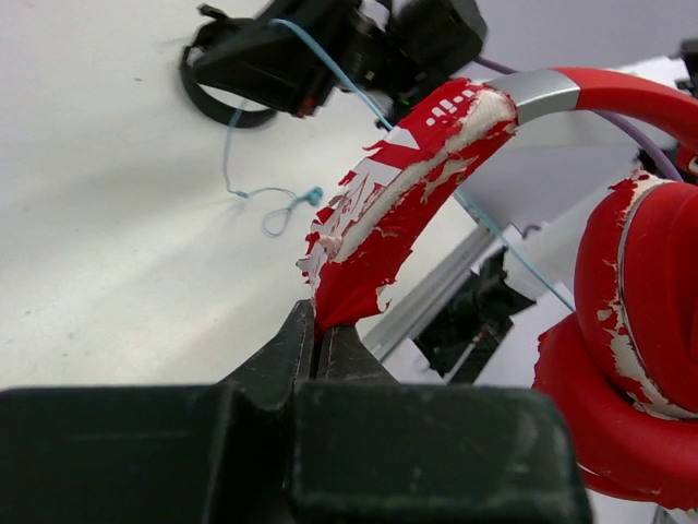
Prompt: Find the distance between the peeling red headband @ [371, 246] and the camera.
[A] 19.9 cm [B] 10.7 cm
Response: [B] 10.7 cm

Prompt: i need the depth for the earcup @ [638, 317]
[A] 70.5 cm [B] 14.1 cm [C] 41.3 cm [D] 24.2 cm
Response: [B] 14.1 cm

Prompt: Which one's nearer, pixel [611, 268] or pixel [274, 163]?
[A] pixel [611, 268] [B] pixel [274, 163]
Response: [A] pixel [611, 268]

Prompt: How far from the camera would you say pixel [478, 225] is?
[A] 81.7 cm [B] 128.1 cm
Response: [A] 81.7 cm

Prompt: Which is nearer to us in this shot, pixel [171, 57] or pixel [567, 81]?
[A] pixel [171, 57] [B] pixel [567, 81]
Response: [B] pixel [567, 81]

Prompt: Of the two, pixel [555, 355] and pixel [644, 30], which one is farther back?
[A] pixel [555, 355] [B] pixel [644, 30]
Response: [B] pixel [644, 30]

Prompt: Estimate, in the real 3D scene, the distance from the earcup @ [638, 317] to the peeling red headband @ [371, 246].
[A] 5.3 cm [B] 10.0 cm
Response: [B] 10.0 cm

